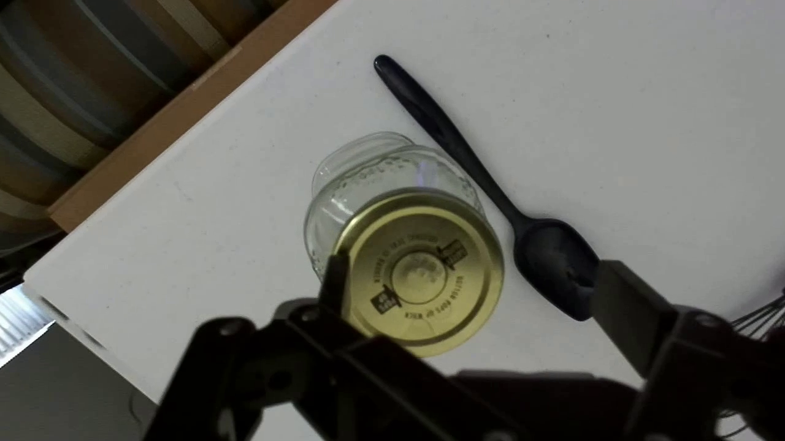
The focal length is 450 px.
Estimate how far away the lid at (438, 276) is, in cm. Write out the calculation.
Actual span: about 6.6 cm
Edge pixels: (340, 235), (497, 302)
Span in pixels = sqrt((497 - 340)^2 + (302 - 235)^2) = 171 px
Distance from the camera = focal length * actual span / span in pixels = 450 * 6.6 / 171 = 17.4 cm
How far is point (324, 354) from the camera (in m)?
0.099
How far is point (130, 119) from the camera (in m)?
0.361
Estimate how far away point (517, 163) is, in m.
0.341
